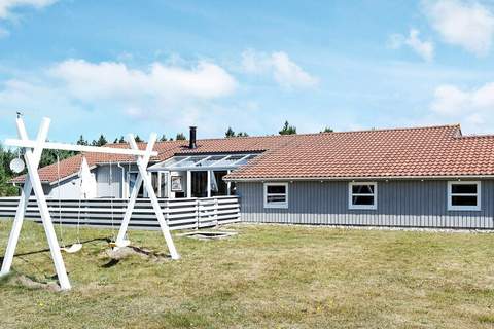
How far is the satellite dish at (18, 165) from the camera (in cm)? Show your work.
Edges: (17, 157), (17, 173)
Actual span ≈ 30.7 cm
Span in pixels = 173 - 157 = 16 px
Focal length ≈ 560 px
Distance from the camera = focal length × actual span / span in pixels = 560 × 30.7 / 16 = 1074.5 cm
